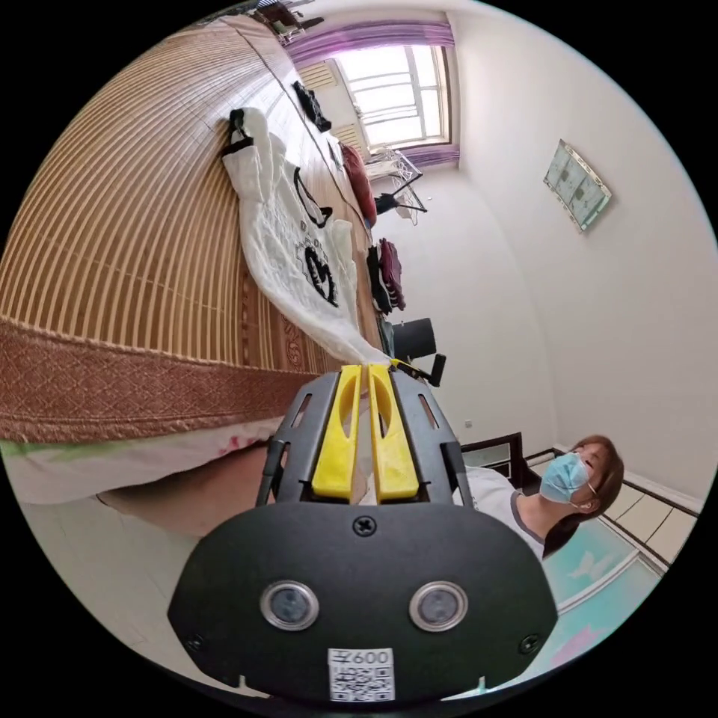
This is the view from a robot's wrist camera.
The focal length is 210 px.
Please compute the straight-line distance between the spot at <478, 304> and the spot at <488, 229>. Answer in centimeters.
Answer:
150.9cm
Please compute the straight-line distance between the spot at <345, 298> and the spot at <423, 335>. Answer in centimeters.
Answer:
219.1cm
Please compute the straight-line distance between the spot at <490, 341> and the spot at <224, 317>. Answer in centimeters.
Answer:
340.2cm
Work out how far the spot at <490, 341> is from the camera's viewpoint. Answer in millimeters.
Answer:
2854mm
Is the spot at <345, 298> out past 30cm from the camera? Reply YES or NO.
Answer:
YES
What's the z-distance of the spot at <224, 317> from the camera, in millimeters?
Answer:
226mm
